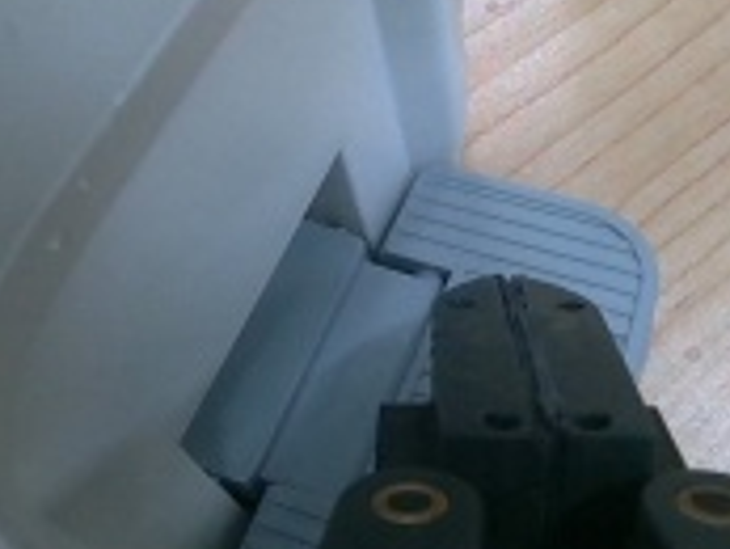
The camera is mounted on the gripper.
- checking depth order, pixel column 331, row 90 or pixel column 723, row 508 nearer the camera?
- Of pixel column 331, row 90 and pixel column 723, row 508, the camera is closer to pixel column 723, row 508.
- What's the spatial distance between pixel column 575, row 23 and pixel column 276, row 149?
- A string stretched from pixel column 575, row 23 to pixel column 276, row 149 would measure 8.5 centimeters.
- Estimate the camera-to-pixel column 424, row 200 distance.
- The z-distance from the camera to pixel column 424, row 200 is 13.0 centimeters.
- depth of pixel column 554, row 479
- The camera sees pixel column 554, row 479 at a depth of 7.4 centimeters.
